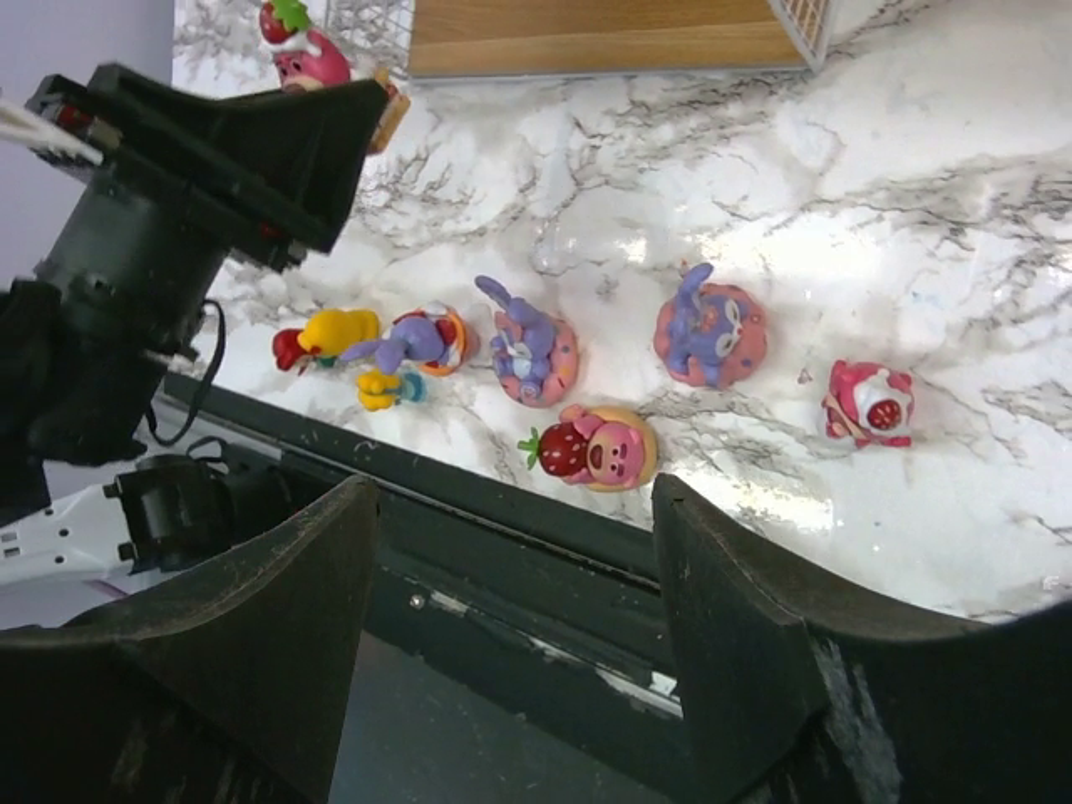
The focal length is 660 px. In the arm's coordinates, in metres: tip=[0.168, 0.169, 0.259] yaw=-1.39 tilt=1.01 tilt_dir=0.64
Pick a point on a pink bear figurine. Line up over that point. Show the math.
Pink bear figurine: pixel (868, 406)
Where the gripper would land: (796, 436)
Error right in the picture ≈ 0.045 m
Error up in the picture ≈ 0.016 m
Picture right, in the arm's axes = (cos(yaw), sin(yaw)) = (cos(-1.39), sin(-1.39)) = (0.180, -0.984)
Picture up, in the arm's axes = (-sin(yaw), cos(yaw)) = (0.984, 0.180)
Move = error right * picture right + error up * picture up = 0.045 * (0.180, -0.984) + 0.016 * (0.984, 0.180) = (0.024, -0.041) m
Goal = tip + move = (0.168, 0.169) + (0.024, -0.041) = (0.192, 0.128) m
Distance to move = sqrt(0.024^2 + (-0.041)^2) = 0.048 m
Lined up before the move (within 0.02 m)? 0.048 >= 0.02, so no
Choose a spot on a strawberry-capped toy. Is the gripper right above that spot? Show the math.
Strawberry-capped toy: pixel (600, 448)
Where the gripper would land: (796, 436)
Error right in the picture ≈ -0.098 m
Error up in the picture ≈ -0.008 m
Picture right, in the arm's axes = (cos(yaw), sin(yaw)) = (cos(-1.39), sin(-1.39)) = (0.180, -0.984)
Picture up, in the arm's axes = (-sin(yaw), cos(yaw)) = (0.984, 0.180)
Move = error right * picture right + error up * picture up = -0.098 * (0.180, -0.984) + (-0.008) * (0.984, 0.180) = (-0.026, 0.095) m
Goal = tip + move = (0.168, 0.169) + (-0.026, 0.095) = (0.142, 0.264) m
Distance to move = sqrt((-0.026)^2 + 0.095^2) = 0.098 m
Lined up (within 0.02 m)? 0.098 >= 0.02, so no
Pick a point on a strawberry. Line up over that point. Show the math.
Strawberry: pixel (560, 451)
Where the gripper would land: (796, 436)
Error right in the picture ≈ -0.117 m
Error up in the picture ≈ -0.009 m
Picture right, in the arm's axes = (cos(yaw), sin(yaw)) = (cos(-1.39), sin(-1.39)) = (0.180, -0.984)
Picture up, in the arm's axes = (-sin(yaw), cos(yaw)) = (0.984, 0.180)
Move = error right * picture right + error up * picture up = -0.117 * (0.180, -0.984) + (-0.009) * (0.984, 0.180) = (-0.030, 0.114) m
Goal = tip + move = (0.168, 0.169) + (-0.030, 0.114) = (0.138, 0.283) m
Distance to move = sqrt((-0.030)^2 + 0.114^2) = 0.118 m
Lined up before the move (within 0.02 m)? 0.118 >= 0.02, so no
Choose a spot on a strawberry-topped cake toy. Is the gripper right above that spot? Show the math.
Strawberry-topped cake toy: pixel (307, 57)
Where the gripper would land: (796, 436)
Error right in the picture ≈ -0.165 m
Error up in the picture ≈ 0.177 m
Picture right, in the arm's axes = (cos(yaw), sin(yaw)) = (cos(-1.39), sin(-1.39)) = (0.180, -0.984)
Picture up, in the arm's axes = (-sin(yaw), cos(yaw)) = (0.984, 0.180)
Move = error right * picture right + error up * picture up = -0.165 * (0.180, -0.984) + 0.177 * (0.984, 0.180) = (0.144, 0.194) m
Goal = tip + move = (0.168, 0.169) + (0.144, 0.194) = (0.312, 0.363) m
Distance to move = sqrt(0.144^2 + 0.194^2) = 0.242 m
Lined up (within 0.02 m)? 0.242 >= 0.02, so no
